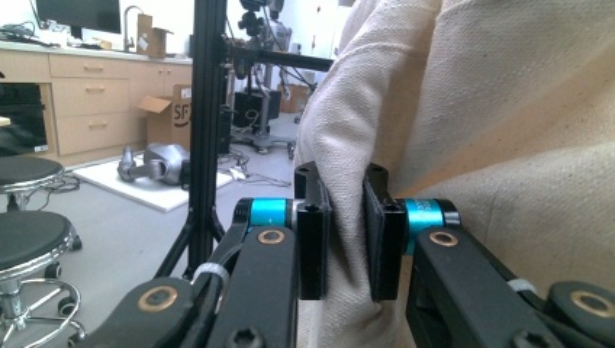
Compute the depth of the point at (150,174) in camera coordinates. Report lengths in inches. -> about 84.2 in
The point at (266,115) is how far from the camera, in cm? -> about 381.8 cm
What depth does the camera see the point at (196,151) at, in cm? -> about 123.1 cm
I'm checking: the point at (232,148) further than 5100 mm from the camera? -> no
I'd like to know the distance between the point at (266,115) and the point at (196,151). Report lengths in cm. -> about 266.1 cm
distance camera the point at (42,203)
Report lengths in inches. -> about 72.6 in
